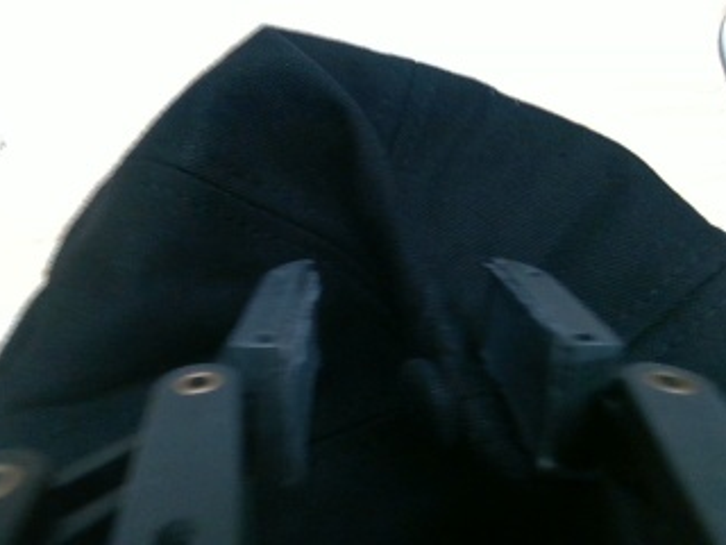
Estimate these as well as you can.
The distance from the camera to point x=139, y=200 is 0.126 m.
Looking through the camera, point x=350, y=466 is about 0.103 m away.
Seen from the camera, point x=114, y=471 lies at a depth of 0.062 m.
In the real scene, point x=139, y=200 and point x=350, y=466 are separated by 0.084 m, point to point.
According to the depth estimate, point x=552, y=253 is 0.161 m from the camera.
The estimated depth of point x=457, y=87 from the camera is 0.174 m.
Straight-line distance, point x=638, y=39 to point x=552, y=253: 0.140 m.
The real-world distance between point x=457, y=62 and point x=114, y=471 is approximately 0.199 m.
